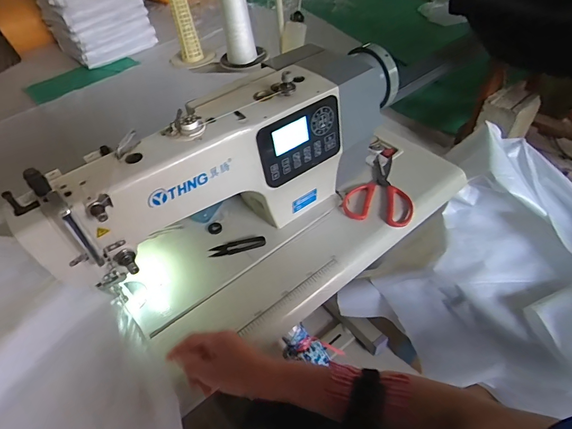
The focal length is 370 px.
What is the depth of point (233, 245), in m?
0.643
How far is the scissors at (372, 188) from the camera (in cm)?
71.2
